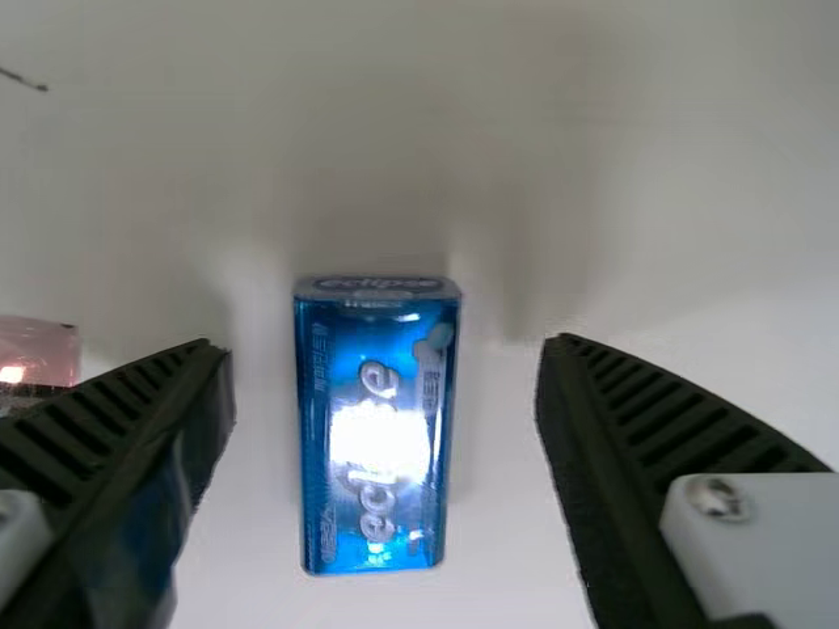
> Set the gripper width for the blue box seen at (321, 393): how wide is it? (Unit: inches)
about 1.4 inches
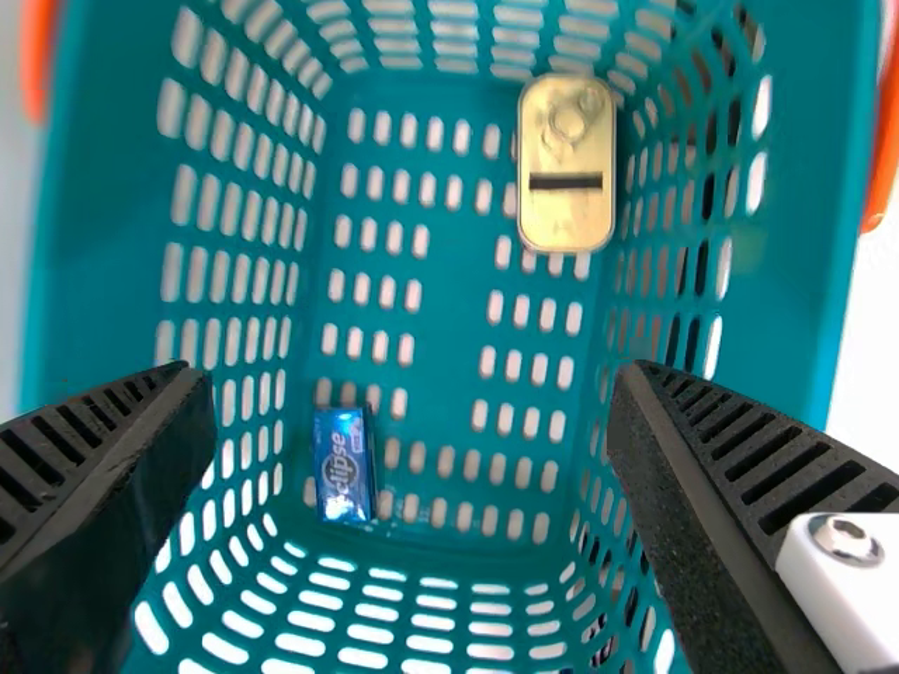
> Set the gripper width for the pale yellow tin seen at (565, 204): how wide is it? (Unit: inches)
about 2.2 inches
